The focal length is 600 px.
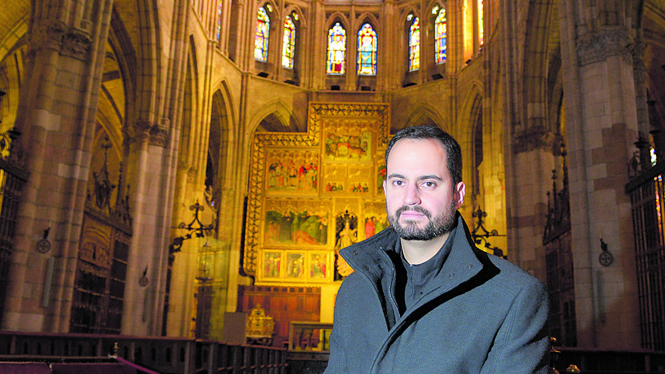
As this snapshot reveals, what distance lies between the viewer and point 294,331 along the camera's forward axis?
53.8 ft

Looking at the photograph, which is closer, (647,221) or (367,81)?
(647,221)

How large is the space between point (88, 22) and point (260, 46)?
52.2 ft

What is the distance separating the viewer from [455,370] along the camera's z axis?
58.4 inches

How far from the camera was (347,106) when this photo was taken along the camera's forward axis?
909 inches

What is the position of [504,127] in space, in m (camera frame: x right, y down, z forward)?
(4.56, -1.58, 15.82)

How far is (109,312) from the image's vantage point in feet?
46.7

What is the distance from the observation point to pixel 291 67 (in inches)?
1069

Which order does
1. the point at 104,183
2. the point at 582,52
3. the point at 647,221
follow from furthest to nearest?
the point at 104,183
the point at 582,52
the point at 647,221

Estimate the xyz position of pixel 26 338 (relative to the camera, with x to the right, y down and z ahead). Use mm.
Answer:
(-3467, 1713, 6766)

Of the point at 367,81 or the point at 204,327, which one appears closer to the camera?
the point at 204,327

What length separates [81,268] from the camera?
12656 mm

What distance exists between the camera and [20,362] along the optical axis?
13.9 ft

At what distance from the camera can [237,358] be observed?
1055 centimetres

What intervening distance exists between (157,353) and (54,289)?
2839mm

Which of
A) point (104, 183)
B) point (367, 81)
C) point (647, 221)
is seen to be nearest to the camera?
point (647, 221)

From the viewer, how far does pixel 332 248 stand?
72.3 feet

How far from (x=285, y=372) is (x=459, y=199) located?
1382cm

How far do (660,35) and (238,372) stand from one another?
1602 centimetres

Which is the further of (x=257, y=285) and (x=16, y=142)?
(x=257, y=285)

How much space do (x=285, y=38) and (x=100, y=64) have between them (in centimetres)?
1664

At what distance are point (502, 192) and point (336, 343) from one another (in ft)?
60.8

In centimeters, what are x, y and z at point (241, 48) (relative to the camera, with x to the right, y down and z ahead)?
(-376, -571, 2461)
